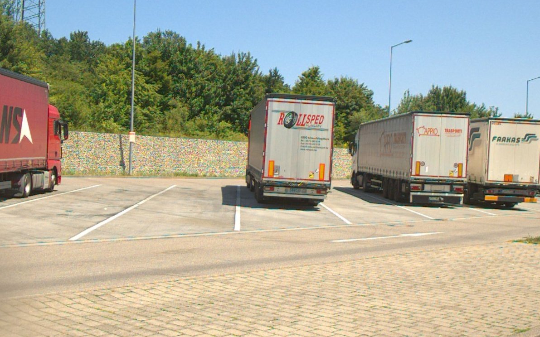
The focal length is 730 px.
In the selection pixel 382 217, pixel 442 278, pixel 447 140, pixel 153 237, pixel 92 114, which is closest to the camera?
pixel 442 278

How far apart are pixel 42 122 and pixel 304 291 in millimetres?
20768

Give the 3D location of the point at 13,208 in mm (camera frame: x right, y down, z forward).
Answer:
(-7716, 1136, 21833)

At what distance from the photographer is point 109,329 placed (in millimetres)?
6410

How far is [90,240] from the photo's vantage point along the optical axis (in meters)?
15.4

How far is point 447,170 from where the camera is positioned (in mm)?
32317

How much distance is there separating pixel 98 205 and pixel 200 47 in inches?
1451

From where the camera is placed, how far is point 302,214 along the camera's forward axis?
25389mm

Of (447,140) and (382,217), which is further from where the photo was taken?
(447,140)

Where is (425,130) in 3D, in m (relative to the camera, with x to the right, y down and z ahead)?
(6.83, -1.59, 32.25)

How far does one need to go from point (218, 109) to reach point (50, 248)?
149 feet

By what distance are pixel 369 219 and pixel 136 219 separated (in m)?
7.89

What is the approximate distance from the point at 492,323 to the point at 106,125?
147 feet

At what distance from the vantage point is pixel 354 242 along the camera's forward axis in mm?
16031

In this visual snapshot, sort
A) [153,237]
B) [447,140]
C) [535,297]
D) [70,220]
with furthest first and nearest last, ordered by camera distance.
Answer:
[447,140]
[70,220]
[153,237]
[535,297]

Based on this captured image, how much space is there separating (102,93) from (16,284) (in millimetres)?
43333

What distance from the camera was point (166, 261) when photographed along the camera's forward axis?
1199 cm

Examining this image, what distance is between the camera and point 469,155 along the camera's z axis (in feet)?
105

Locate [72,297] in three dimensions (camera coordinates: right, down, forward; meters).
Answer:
(-2.05, 1.28, 7.54)

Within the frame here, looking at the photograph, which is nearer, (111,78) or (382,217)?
(382,217)

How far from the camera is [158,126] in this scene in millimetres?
53075

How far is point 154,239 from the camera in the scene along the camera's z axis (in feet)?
52.3

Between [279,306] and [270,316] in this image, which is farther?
[279,306]
